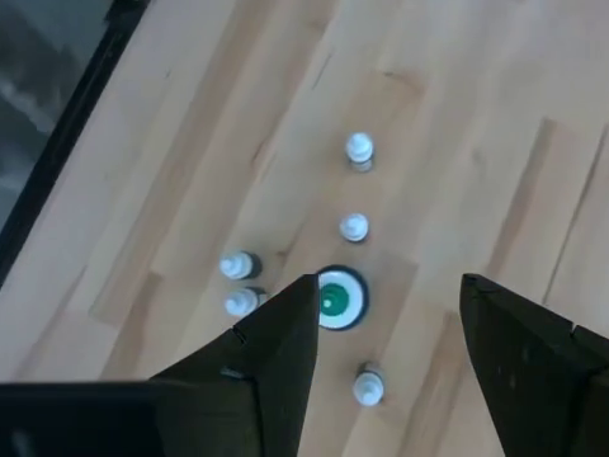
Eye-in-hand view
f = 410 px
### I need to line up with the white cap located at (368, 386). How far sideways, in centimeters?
0.5 cm to the left

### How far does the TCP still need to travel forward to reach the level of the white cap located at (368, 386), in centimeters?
~9.9 cm

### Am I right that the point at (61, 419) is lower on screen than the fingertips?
yes

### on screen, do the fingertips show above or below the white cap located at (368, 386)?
above

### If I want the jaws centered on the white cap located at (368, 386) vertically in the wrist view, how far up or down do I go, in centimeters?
11.8 cm down

